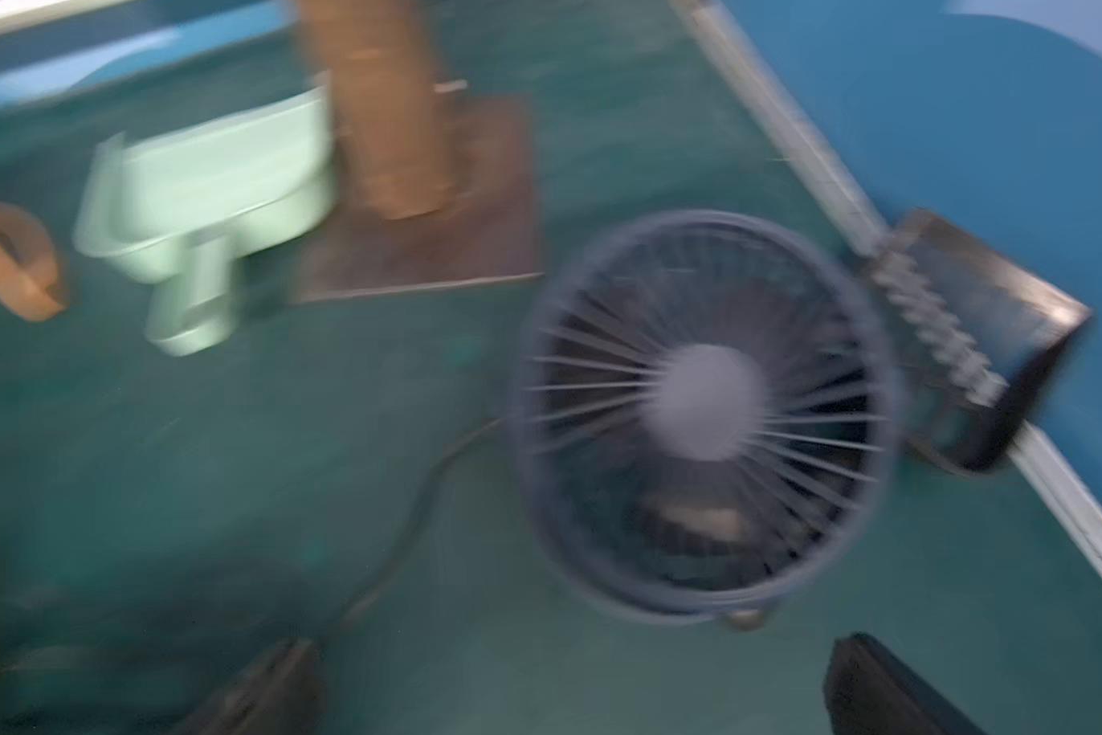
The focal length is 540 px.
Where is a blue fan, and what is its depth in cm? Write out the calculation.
Position in the image: (705, 403)
Edges: (510, 406), (899, 429)
Size in pixels = sqrt((899 - 510)^2 + (429 - 406)^2) = 390 px
True size: about 13.7 cm
Depth = focal length * true size / size in pixels = 540 * 13.7 / 390 = 19.0 cm
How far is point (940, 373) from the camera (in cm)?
28.7
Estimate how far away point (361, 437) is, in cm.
28.7
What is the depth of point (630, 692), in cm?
23.8
